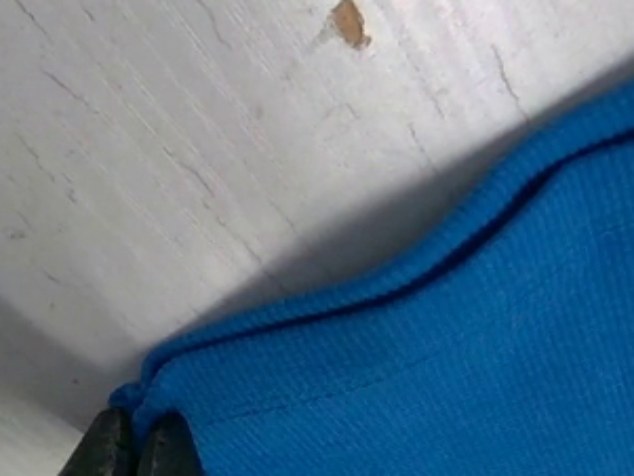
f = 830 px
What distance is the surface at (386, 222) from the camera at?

5.2 in

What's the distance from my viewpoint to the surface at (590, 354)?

6.1 in

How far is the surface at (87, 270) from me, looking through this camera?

4.9 in

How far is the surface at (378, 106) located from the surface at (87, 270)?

1.9 in

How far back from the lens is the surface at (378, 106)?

4.8 in

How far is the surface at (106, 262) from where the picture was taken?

4.9 in

